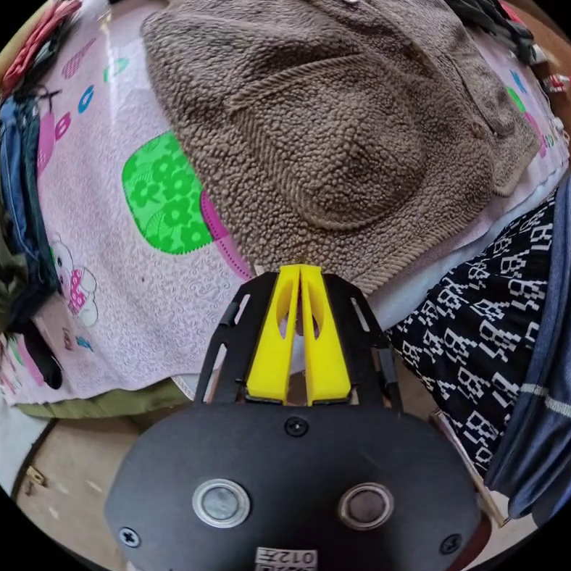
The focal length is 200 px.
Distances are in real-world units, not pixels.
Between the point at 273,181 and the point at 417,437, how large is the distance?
6.86 inches

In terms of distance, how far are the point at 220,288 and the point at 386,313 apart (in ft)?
0.570

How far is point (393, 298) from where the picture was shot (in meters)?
0.203

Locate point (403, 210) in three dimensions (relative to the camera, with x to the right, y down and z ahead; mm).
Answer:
(113, -71, 168)

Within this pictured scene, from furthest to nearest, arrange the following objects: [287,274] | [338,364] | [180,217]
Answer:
[180,217] > [287,274] > [338,364]

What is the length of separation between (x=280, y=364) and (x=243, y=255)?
115 mm

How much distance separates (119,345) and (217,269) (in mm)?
162

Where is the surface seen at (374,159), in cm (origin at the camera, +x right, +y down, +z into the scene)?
(7.4, -10.4, 14.0)

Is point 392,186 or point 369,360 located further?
point 392,186

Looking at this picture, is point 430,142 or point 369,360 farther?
point 430,142

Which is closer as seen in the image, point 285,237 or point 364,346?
point 364,346

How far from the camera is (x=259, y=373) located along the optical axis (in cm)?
7.0

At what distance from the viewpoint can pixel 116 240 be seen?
0.155m

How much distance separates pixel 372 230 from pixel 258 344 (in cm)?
15.0

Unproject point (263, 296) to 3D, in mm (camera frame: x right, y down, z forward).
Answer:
(-11, 5, 100)

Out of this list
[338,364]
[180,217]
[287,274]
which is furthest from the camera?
[180,217]

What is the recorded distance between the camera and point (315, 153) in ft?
0.454

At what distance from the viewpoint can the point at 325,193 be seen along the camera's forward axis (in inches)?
5.81

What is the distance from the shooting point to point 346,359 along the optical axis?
0.073 meters

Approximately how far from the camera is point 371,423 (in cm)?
4.8

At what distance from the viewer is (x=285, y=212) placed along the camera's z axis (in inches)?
6.28

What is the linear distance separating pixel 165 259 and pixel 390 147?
22.4 cm

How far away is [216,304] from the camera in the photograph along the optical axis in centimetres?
18.1
